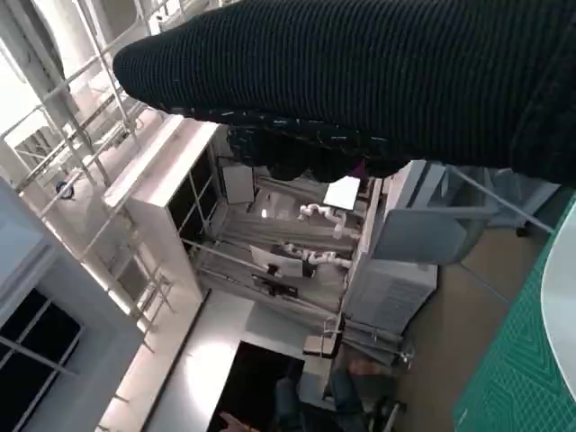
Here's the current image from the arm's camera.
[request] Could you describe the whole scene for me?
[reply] A dark, ribbed, fabric-like object stretches across the top of the view, very close to the camera. Behind it is a cluttered indoor space seen at a steep tilt, with pale metal frames, white panels and jointed white equipment. At the right edge, part of a white rounded object rests on a green patterned surface.
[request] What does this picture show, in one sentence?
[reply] It shows a tilted view of a cluttered indoor workspace with metal frames and white equipment, partly blocked by a dark ribbed object near the camera.
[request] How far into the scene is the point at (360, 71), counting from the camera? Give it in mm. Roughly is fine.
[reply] 69 mm
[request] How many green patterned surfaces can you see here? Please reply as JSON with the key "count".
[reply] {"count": 1}
